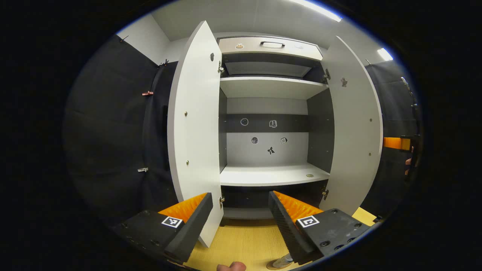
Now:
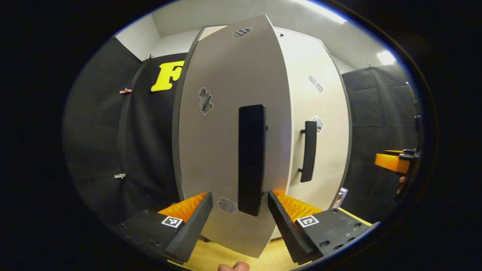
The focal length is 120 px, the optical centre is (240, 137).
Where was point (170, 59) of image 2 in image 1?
hidden
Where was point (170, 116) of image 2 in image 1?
hidden
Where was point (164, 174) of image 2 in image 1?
hidden
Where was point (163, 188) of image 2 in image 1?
hidden
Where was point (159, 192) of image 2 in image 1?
hidden
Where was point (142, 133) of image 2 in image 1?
[166, 132]
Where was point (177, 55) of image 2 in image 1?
hidden
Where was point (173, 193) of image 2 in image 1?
hidden
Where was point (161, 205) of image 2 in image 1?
hidden
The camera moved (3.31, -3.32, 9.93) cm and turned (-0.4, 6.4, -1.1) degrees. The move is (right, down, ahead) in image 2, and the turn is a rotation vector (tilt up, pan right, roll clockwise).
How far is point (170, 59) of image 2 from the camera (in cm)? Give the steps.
In image 1: hidden, so can't triangulate
Depth ~ 70.3 cm
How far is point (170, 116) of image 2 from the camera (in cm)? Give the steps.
In image 1: hidden, so can't triangulate
Depth ~ 71.4 cm
